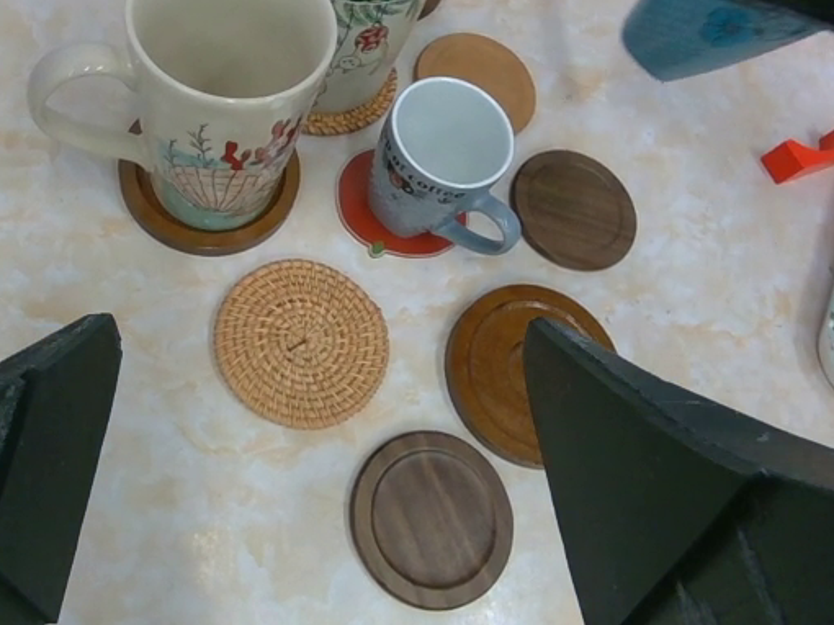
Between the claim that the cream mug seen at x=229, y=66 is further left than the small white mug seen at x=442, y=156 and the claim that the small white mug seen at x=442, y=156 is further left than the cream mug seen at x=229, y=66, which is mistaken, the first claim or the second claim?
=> the second claim
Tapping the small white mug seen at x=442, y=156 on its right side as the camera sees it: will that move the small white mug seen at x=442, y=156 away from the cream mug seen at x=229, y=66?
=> no
